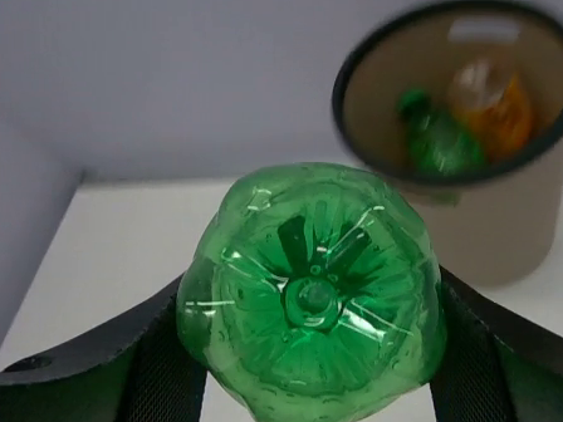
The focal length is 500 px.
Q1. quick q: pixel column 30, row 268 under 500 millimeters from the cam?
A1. No

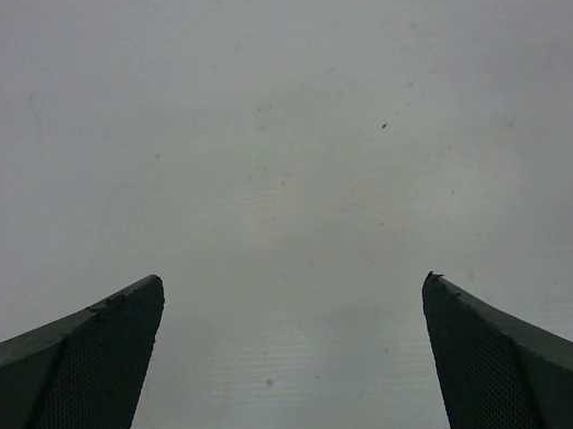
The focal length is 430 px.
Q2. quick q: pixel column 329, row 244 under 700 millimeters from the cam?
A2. Yes

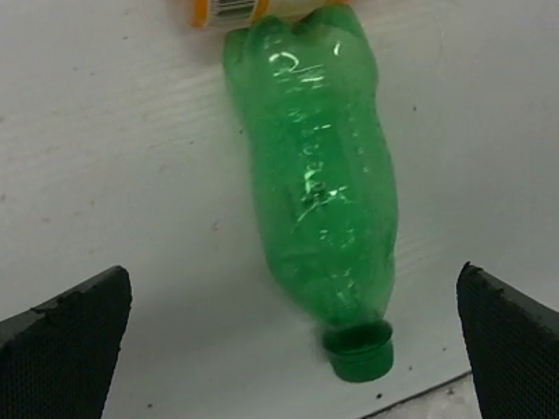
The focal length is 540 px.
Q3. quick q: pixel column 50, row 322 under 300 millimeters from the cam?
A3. Yes

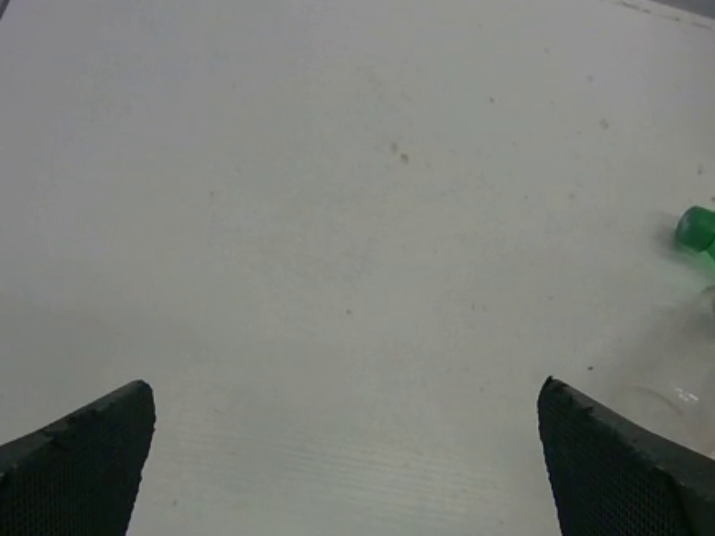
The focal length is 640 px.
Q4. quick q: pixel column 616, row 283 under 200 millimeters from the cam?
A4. No

